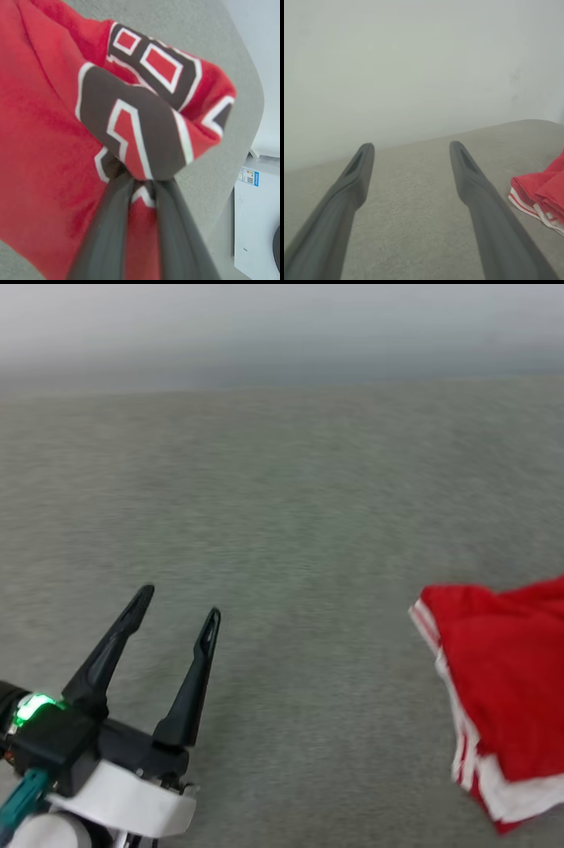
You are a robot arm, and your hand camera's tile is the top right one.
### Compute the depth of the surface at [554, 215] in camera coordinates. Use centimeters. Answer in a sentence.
The camera is separated from the surface at [554, 215] by 25.8 cm.

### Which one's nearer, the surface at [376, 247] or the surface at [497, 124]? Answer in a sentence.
Out of the surface at [376, 247] and the surface at [497, 124], closest to the camera is the surface at [376, 247].

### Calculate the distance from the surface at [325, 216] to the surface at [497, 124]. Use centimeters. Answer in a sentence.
The segment joining the surface at [325, 216] and the surface at [497, 124] has a length of 84.0 cm.

